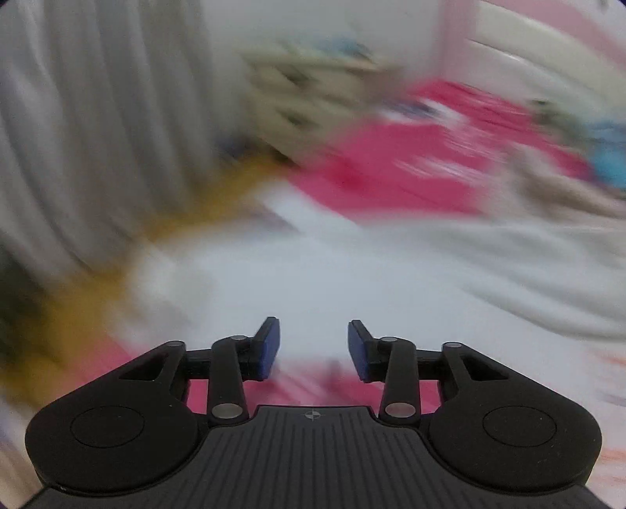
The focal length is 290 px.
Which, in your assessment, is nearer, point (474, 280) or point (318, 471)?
point (318, 471)

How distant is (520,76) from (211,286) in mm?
1211

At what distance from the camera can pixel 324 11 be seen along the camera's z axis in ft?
3.255

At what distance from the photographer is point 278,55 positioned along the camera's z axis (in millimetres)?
918

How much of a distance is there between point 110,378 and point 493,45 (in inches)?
50.42

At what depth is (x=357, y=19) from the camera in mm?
993

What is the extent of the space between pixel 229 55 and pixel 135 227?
0.816 meters

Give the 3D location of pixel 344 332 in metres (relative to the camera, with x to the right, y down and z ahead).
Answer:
(0.025, 0.064, 0.242)

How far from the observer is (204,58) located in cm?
90.9

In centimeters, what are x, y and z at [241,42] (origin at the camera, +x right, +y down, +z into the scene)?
(-31.2, -91.0, 97.5)

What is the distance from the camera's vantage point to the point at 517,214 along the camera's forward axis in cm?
32.8

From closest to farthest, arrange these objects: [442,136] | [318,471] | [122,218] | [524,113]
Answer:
[318,471] < [442,136] < [524,113] < [122,218]

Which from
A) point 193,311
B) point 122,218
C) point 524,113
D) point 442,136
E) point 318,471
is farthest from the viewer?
point 122,218

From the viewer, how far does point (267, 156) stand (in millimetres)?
1278

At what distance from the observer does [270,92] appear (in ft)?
3.469

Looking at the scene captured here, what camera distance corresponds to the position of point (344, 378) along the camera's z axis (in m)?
0.216

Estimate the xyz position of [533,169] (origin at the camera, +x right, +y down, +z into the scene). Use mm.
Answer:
(346, -138, 354)

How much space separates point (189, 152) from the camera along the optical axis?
40.74 inches

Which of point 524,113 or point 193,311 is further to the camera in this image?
point 524,113

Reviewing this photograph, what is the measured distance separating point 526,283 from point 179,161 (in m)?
1.133

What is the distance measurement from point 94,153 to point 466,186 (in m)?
1.020

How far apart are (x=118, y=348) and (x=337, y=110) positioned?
101.8cm
